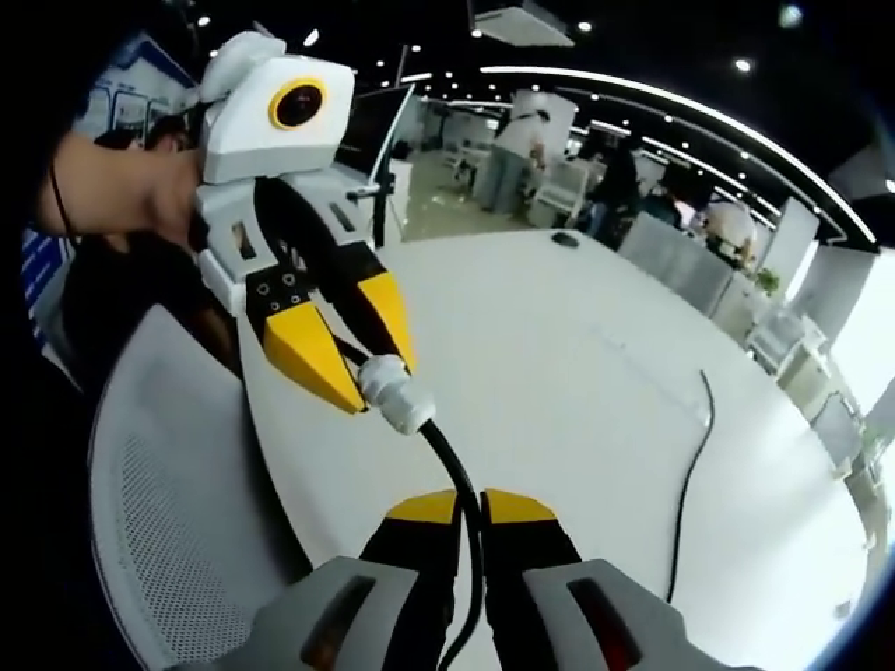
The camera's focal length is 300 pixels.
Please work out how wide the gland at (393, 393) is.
About 1.7 centimetres.

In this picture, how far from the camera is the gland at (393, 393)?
Looks like 10.1 centimetres.

